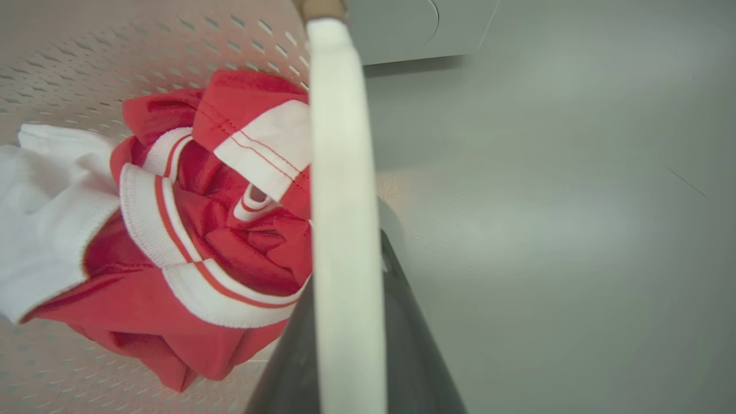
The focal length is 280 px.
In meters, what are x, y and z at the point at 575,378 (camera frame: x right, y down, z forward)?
(0.131, 0.093, 0.172)

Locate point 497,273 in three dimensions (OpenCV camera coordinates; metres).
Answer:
(0.084, 0.028, 0.182)

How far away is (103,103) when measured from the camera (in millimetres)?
180

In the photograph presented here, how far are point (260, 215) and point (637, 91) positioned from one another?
230 mm

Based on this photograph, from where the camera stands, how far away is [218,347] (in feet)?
0.520

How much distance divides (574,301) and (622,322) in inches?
1.24

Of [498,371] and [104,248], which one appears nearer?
[104,248]

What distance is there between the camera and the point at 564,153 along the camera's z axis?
170 mm

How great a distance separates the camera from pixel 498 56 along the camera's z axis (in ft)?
0.576

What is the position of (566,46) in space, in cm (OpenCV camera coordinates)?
(12.2, -11.3, 16.6)

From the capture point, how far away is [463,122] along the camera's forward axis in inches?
7.21

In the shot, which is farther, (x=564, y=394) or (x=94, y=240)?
(x=564, y=394)

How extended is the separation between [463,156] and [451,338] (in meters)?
0.122

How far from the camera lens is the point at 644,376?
0.551 feet

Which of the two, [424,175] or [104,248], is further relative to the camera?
[424,175]

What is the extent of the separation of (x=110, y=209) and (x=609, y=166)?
27.2cm

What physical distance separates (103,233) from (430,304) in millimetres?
189

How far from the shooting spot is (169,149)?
0.540 ft

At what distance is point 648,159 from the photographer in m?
0.159

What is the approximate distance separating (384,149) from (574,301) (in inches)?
6.08

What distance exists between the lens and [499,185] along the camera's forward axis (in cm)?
18.0
